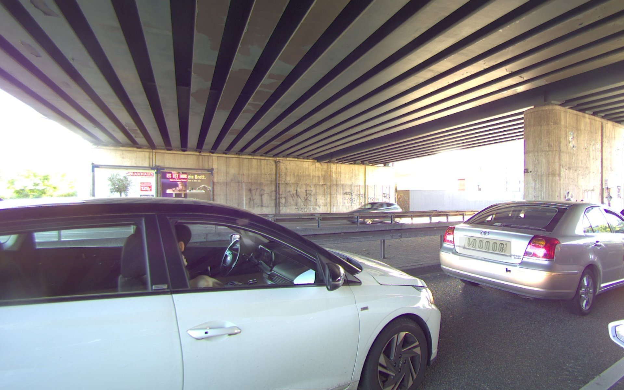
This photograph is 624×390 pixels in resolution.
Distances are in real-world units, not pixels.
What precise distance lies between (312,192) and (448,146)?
1200cm

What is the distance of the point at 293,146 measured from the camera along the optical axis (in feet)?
81.3

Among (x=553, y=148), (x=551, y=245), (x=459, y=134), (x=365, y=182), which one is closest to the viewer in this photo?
(x=551, y=245)

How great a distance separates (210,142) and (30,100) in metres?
13.1

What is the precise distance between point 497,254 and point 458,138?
764 inches

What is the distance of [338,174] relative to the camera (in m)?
30.9

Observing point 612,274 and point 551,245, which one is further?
point 612,274

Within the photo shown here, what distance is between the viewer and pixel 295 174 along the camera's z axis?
93.5 feet

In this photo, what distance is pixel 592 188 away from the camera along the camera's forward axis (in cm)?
1383

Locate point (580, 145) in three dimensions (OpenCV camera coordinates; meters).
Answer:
(11.02, -2.07, 13.25)

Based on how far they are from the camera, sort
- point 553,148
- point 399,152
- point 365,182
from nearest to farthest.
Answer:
point 553,148 → point 399,152 → point 365,182

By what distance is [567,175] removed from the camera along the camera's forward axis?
12633 mm

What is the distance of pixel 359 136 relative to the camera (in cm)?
2082

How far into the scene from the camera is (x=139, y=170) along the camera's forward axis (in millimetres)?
22281

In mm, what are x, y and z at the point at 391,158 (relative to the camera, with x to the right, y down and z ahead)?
(7825, -3839, 32679)

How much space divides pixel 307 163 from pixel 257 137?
873 cm

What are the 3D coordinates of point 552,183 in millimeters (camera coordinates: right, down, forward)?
(9005, -516, 12078)

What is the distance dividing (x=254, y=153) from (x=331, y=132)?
29.3ft

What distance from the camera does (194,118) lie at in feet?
50.9

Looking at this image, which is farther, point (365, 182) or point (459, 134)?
point (365, 182)

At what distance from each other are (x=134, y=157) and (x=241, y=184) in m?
7.75

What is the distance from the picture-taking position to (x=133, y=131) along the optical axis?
18628 mm

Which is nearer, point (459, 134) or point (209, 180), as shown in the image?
point (459, 134)
